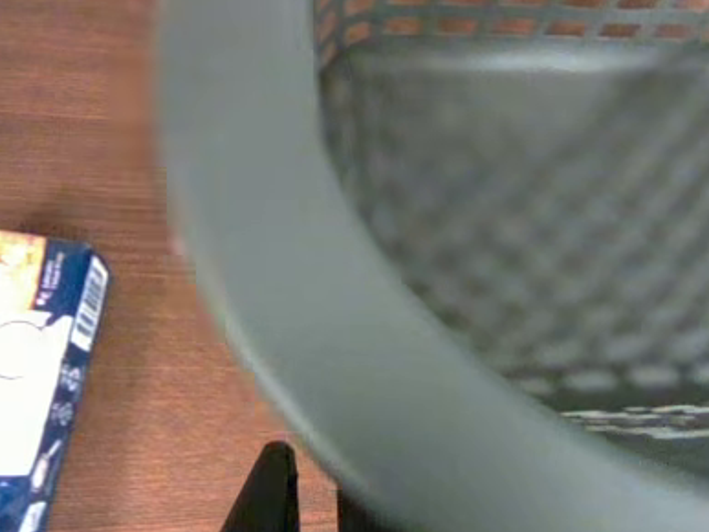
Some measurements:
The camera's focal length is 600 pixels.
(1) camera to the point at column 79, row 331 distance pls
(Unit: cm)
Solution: 29.7cm
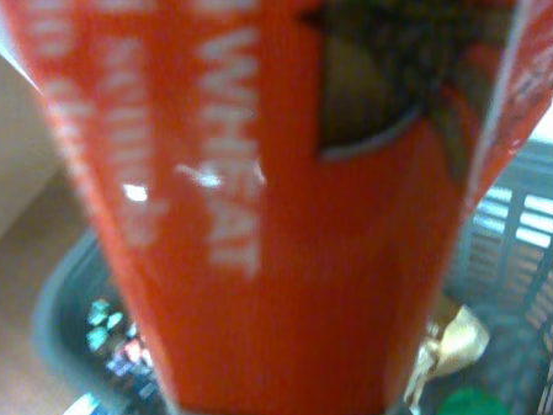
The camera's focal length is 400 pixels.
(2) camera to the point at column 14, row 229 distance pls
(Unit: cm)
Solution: 91.0cm
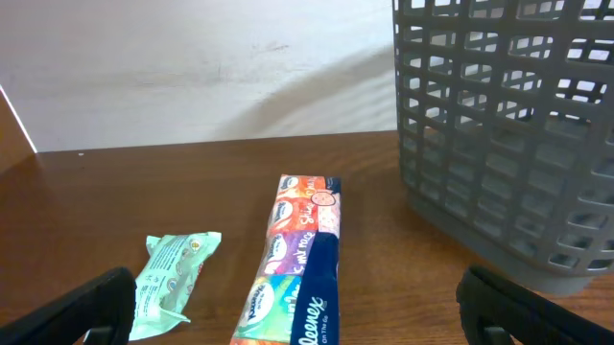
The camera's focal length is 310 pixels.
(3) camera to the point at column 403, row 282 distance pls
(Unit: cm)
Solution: 30.7cm
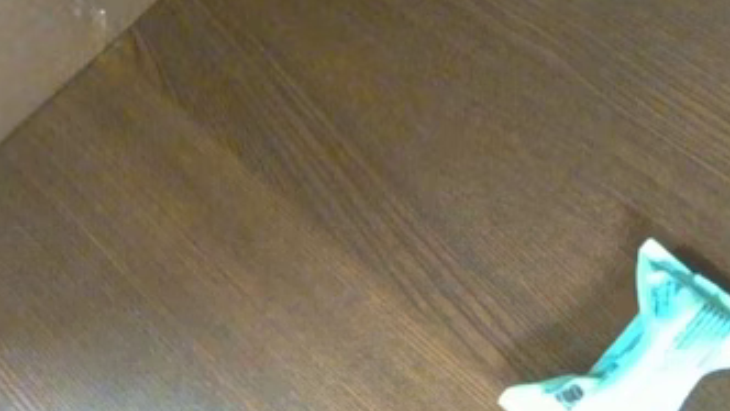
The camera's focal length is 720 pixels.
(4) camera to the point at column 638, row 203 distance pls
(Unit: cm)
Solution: 39.3cm
